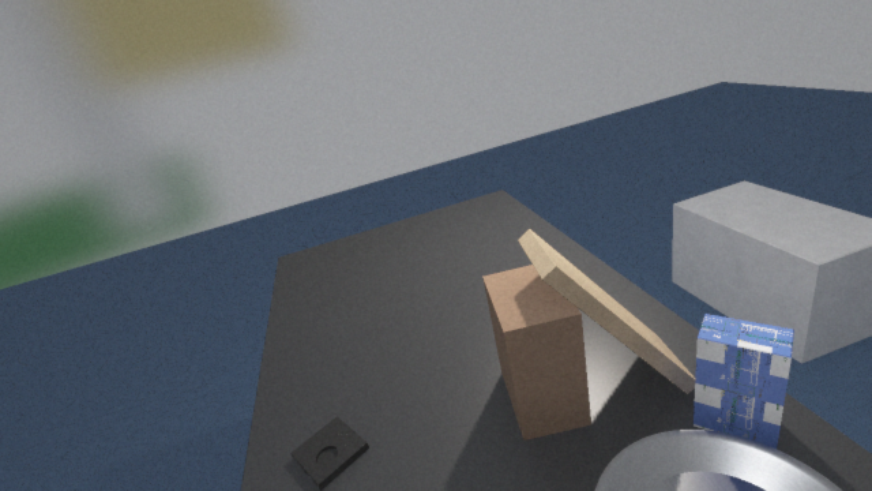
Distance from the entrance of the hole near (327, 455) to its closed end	4 millimeters
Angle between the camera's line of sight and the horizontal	26°
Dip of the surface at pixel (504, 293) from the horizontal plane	0°
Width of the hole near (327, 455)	24 millimeters
